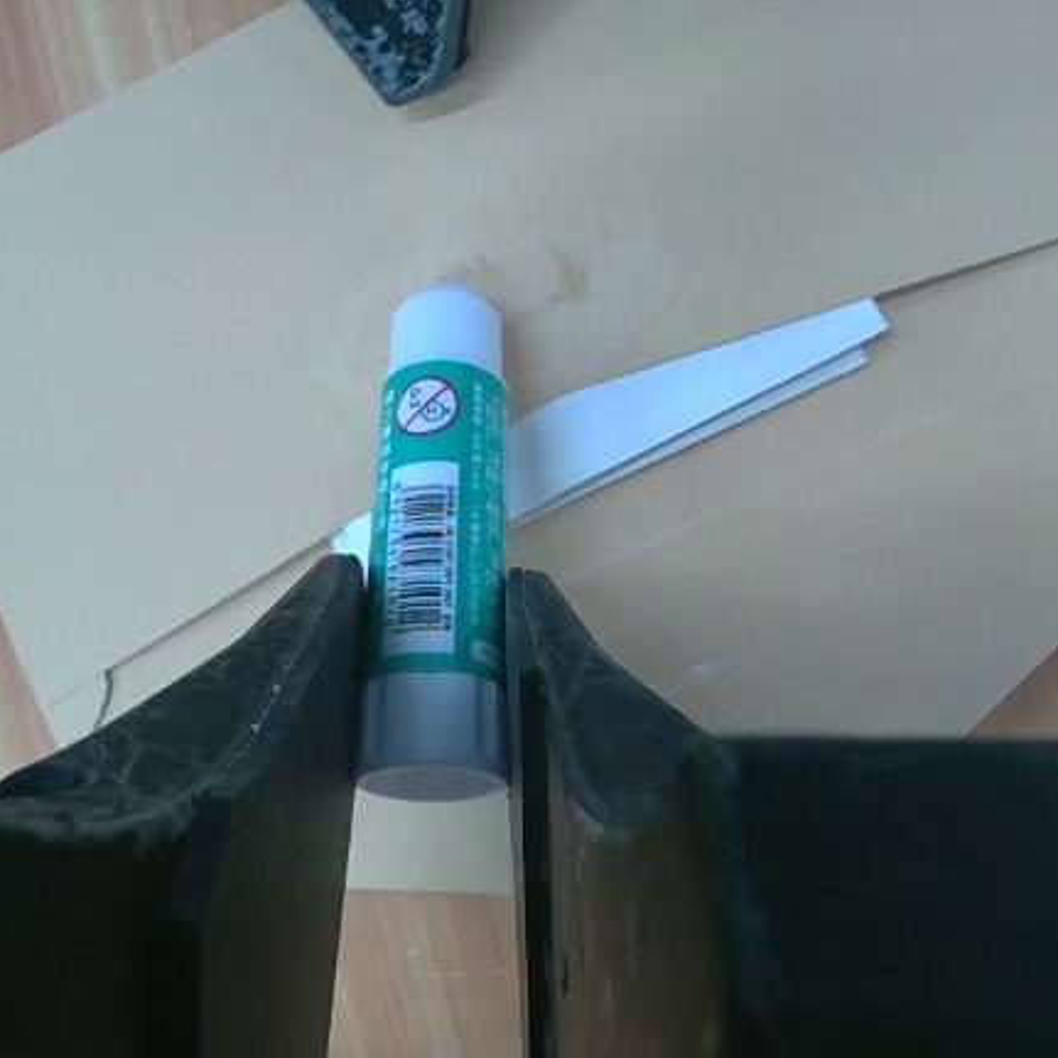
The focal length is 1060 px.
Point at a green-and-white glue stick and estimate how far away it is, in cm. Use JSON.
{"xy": [430, 757], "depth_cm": 12.4}
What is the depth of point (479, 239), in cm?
17.8
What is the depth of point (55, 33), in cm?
18.7
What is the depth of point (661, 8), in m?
0.173
